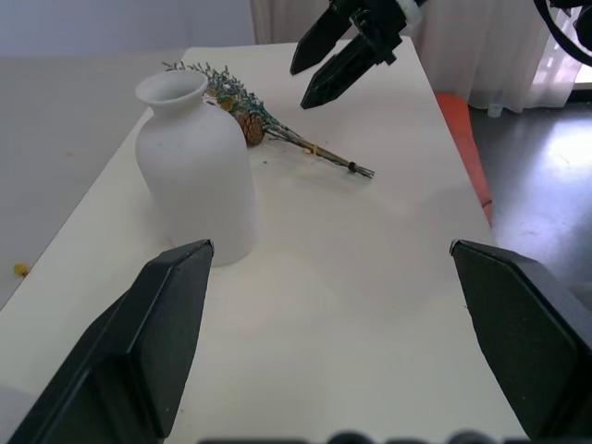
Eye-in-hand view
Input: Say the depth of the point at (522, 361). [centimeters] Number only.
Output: 7.2
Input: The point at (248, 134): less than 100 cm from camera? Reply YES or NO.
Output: YES
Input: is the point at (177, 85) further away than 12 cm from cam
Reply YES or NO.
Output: YES
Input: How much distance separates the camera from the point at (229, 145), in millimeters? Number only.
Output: 248
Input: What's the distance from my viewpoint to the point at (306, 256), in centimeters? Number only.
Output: 29.8
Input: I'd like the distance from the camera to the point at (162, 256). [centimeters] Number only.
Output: 8.5
